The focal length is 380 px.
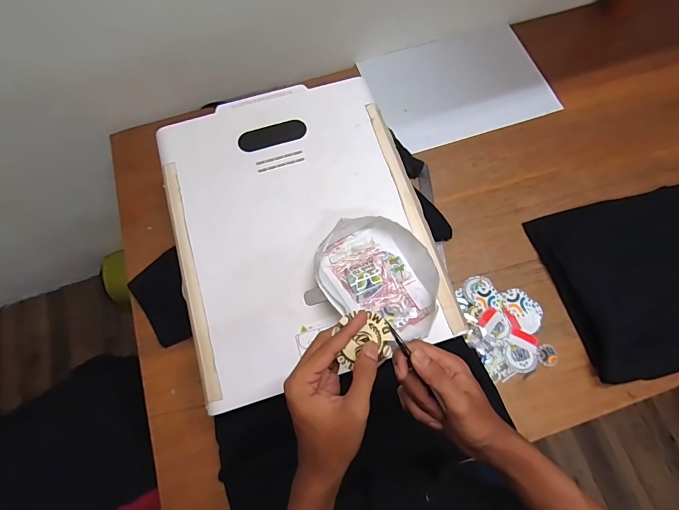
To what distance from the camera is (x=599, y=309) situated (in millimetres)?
725

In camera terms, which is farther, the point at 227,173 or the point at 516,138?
the point at 516,138

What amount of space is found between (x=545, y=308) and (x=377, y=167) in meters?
0.43

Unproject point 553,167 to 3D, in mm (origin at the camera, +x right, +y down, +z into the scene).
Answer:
(481, -196, 847)

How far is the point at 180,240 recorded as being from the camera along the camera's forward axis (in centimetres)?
62.0

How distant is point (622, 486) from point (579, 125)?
1.27 metres

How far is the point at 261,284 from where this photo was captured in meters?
0.59

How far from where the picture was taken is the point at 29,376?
4.974 ft

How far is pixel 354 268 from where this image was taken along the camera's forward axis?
0.58m

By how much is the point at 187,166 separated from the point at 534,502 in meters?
0.67

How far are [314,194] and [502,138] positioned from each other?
20.01 inches

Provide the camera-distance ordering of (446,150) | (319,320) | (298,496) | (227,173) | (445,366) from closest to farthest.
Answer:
(298,496)
(445,366)
(319,320)
(227,173)
(446,150)

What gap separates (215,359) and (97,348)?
1.28 metres

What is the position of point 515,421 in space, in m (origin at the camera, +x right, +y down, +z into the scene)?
(0.312, 0.295, 0.669)

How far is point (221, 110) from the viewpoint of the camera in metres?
0.70

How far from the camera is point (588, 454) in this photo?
4.441ft

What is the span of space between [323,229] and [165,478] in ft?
1.66

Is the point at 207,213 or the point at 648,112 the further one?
the point at 648,112

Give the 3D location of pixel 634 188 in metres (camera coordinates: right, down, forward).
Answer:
(0.629, -0.141, 0.803)

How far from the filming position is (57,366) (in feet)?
4.96

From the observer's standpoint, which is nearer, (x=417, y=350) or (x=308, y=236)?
(x=417, y=350)

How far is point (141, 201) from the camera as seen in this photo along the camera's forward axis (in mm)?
853

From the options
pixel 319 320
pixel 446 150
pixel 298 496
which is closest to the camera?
pixel 298 496
